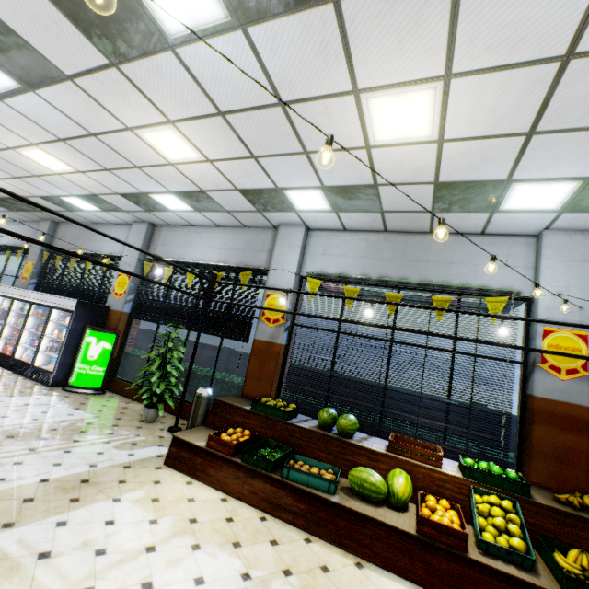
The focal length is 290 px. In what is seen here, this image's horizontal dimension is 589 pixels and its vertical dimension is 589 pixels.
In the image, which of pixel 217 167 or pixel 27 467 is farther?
pixel 217 167

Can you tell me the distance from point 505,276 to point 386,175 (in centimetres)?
296

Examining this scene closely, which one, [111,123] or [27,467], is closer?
[27,467]

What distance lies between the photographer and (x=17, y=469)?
381 cm

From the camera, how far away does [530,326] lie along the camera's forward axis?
5.04 metres

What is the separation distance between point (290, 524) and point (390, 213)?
516cm

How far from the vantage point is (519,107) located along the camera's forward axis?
2.96 metres

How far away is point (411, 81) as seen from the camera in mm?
2914

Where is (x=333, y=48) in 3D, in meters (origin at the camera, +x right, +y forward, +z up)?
(0.36, 2.75, 2.30)

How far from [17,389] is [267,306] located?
6.14 metres

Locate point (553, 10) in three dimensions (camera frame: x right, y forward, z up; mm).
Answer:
(1904, 2164, 2086)

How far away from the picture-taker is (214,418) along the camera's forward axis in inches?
218

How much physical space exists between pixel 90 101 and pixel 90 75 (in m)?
0.57

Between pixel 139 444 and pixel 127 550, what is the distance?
8.79ft

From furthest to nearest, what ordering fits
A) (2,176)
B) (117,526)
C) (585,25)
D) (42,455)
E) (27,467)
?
(2,176)
(42,455)
(27,467)
(117,526)
(585,25)

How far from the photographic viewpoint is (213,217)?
754 cm

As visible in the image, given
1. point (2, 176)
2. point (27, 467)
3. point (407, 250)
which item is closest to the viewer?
point (27, 467)

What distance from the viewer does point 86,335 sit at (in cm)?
777

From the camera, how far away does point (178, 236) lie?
864 centimetres

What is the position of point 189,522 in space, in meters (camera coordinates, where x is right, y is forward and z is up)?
(-1.24, 3.47, -2.68)

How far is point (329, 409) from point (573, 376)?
3754mm

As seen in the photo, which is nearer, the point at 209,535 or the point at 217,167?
the point at 209,535

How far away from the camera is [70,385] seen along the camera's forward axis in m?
7.54
